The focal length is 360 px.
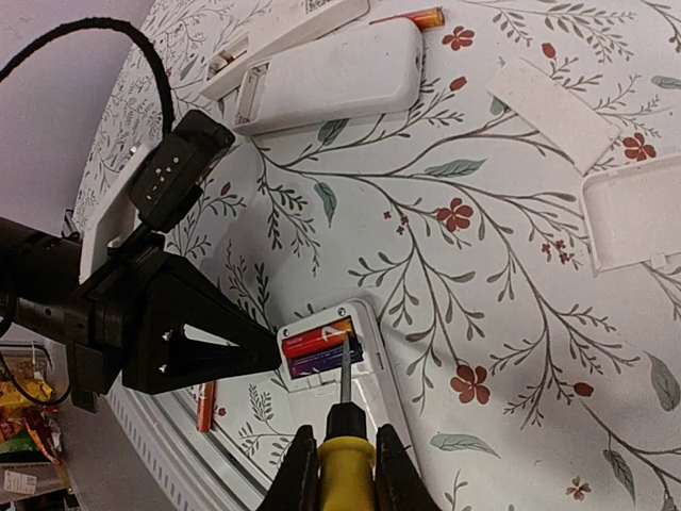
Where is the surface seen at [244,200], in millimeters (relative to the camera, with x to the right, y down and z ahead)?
(-65, -35, 233)

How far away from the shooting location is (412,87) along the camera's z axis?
0.526 feet

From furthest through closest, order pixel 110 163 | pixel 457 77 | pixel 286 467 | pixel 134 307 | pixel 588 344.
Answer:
pixel 110 163 → pixel 457 77 → pixel 134 307 → pixel 588 344 → pixel 286 467

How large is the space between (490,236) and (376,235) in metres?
0.06

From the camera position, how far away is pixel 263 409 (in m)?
0.20

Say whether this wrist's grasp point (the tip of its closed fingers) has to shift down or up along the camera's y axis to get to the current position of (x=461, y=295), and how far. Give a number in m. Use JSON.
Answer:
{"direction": "up", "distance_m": 0.035}

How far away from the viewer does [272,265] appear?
0.21 metres

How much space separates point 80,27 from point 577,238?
26.3 centimetres

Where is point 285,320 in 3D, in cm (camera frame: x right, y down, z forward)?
(-3.2, 3.8, 20.1)

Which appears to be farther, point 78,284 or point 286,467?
point 78,284

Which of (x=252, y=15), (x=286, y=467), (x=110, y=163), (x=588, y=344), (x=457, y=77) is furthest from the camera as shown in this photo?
(x=110, y=163)

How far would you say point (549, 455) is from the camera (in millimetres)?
117

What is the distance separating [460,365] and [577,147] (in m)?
0.10

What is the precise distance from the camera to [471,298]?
146 millimetres

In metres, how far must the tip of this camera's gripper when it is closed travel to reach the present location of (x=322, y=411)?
0.08

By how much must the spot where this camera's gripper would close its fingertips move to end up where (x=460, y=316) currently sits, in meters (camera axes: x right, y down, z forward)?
(0.049, -0.026, 0.054)

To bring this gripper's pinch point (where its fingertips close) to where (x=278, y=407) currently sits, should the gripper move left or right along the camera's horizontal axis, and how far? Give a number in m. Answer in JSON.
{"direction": "left", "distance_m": 0.039}

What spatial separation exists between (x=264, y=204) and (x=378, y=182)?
3.13 inches

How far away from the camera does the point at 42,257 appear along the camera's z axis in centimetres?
14.5

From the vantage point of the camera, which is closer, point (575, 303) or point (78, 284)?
point (575, 303)

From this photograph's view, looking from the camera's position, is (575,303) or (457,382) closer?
(575,303)

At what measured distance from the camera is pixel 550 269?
0.13 meters

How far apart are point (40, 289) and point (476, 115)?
0.23 meters

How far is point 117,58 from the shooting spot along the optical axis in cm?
48.3

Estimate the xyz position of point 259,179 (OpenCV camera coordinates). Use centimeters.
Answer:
(-5.4, -4.8, 22.7)

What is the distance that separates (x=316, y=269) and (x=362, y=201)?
4.3 centimetres

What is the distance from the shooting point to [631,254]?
10.9cm
